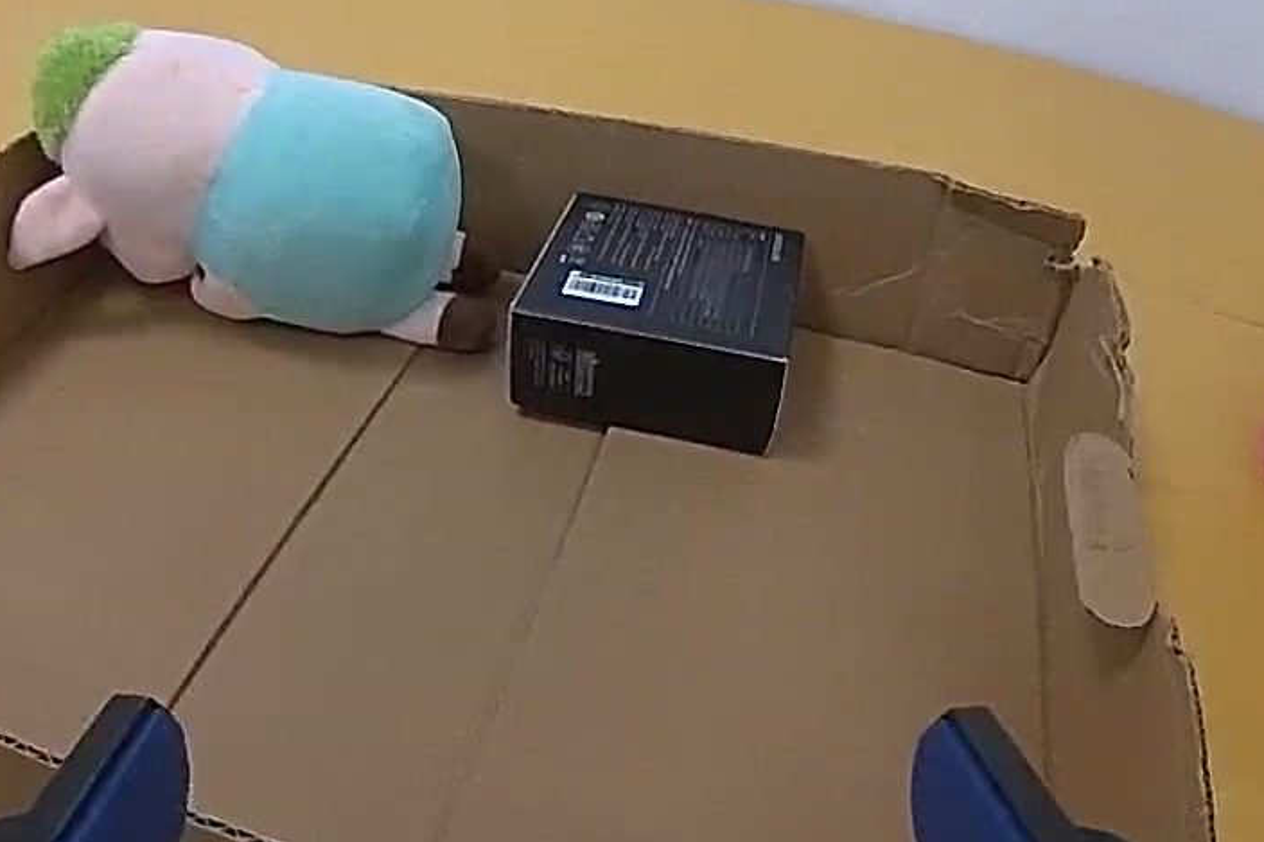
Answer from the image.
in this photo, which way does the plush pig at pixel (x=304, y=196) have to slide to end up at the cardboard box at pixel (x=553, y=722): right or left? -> right
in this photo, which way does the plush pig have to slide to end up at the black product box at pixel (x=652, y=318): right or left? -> right
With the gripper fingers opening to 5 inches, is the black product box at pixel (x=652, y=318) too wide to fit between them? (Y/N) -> N
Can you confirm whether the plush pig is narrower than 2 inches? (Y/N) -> N
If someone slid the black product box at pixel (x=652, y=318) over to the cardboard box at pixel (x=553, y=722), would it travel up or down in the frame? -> down
